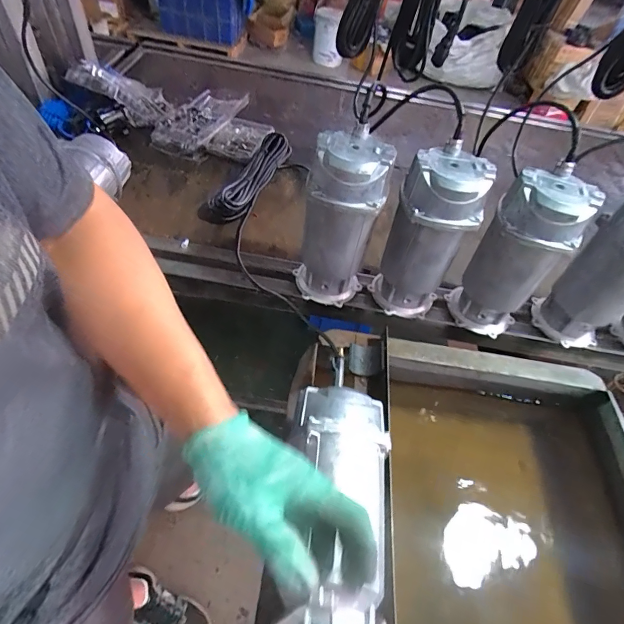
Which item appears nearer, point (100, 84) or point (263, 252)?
point (263, 252)

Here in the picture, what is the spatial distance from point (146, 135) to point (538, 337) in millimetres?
1107

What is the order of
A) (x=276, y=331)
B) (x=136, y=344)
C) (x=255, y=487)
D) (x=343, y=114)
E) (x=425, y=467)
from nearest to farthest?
(x=255, y=487), (x=136, y=344), (x=425, y=467), (x=343, y=114), (x=276, y=331)

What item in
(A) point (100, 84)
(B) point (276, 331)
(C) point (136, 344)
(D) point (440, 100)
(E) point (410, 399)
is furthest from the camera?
(B) point (276, 331)

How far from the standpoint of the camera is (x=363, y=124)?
0.61 meters

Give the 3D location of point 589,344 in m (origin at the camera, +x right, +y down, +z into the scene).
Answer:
(0.556, 0.066, 0.785)

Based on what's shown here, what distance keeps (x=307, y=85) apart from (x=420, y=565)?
152.2 cm

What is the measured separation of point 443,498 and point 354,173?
0.59 metres

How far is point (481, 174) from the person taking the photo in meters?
0.59

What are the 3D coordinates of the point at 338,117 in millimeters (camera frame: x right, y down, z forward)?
(88, -634, 1277)

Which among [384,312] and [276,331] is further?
[276,331]

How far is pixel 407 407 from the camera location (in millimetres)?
824

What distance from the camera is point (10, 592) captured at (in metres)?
0.28

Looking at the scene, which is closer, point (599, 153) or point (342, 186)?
point (342, 186)

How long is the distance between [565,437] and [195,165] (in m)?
1.08

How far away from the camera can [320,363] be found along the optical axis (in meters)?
0.80

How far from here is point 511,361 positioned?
751mm

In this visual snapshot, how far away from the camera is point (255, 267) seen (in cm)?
82.8

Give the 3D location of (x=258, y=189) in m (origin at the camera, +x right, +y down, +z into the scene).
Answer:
(-0.131, -0.300, 0.964)

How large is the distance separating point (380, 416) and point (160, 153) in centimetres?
92.7

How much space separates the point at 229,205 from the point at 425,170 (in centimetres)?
46.0

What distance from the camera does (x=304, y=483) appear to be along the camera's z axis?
0.28 meters

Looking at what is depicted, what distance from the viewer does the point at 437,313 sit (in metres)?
0.81
